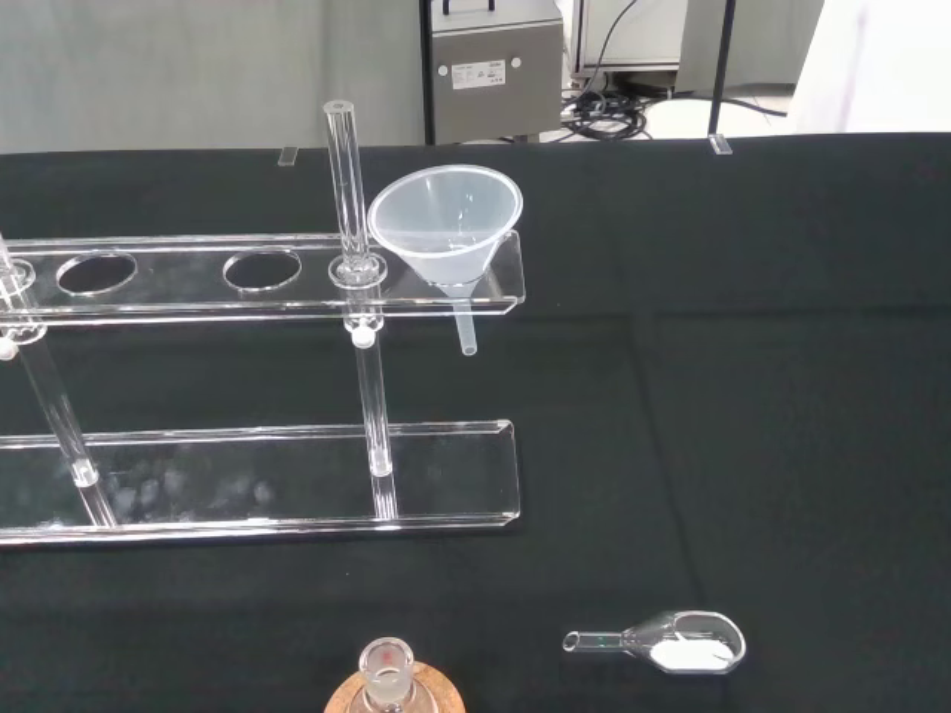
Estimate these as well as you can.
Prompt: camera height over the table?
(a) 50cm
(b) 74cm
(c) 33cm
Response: (a) 50cm

